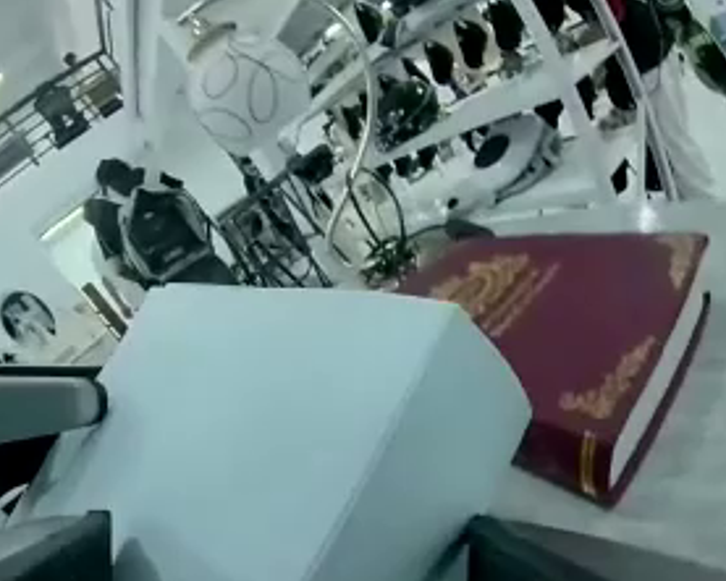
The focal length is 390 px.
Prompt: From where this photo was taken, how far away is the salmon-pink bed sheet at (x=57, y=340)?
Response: Salmon-pink bed sheet not found.

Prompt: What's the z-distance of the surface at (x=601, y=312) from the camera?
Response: 0.7 ft.

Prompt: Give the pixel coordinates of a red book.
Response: (x=585, y=323)

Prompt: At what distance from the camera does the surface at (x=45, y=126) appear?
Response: 12.6 ft.

